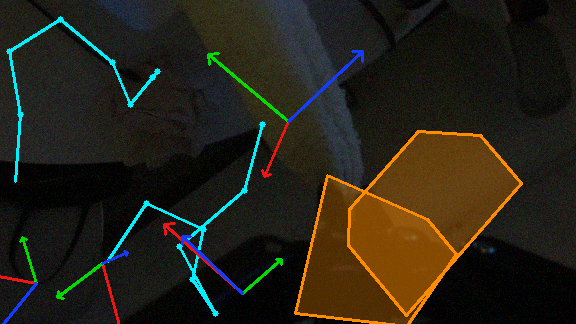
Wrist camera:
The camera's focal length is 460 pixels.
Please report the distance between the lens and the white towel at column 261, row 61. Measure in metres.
~0.148 m
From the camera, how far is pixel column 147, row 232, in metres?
~2.437 m
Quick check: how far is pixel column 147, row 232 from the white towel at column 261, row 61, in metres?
~2.441 m
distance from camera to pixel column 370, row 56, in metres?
~1.052 m
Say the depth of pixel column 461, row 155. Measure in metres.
~1.722 m
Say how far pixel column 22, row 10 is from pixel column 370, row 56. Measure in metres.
~0.702 m
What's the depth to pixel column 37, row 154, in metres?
~0.894 m
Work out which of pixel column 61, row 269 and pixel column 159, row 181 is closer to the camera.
Pixel column 61, row 269
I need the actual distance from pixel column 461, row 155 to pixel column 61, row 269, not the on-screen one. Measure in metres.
~1.368 m
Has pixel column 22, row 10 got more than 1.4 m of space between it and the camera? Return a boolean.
False
